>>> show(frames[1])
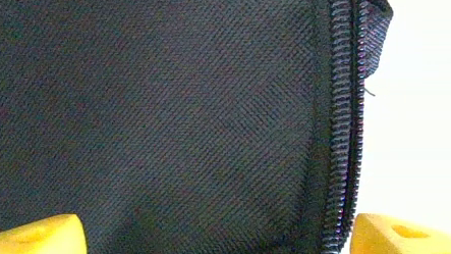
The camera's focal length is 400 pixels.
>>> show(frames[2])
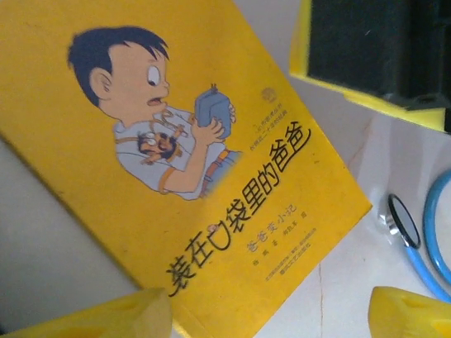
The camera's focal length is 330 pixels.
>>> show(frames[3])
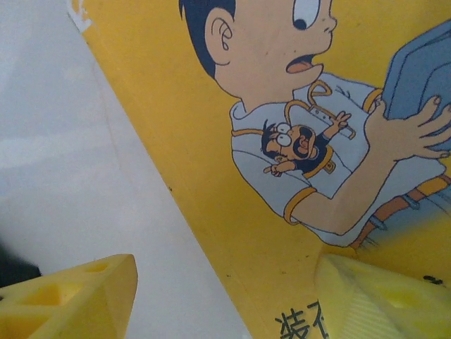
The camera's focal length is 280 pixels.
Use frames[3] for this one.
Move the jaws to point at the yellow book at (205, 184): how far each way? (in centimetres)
0.8 cm to the left and 2.3 cm up, roughly.
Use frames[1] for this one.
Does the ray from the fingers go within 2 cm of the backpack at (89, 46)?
Nope
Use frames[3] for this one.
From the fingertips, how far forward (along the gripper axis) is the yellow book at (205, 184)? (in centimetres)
It's 1.7 cm.
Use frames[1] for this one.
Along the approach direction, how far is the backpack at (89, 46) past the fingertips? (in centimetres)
The backpack at (89, 46) is 3.4 cm ahead.
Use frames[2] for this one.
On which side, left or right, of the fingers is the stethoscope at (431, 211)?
It's right for the stethoscope at (431, 211).
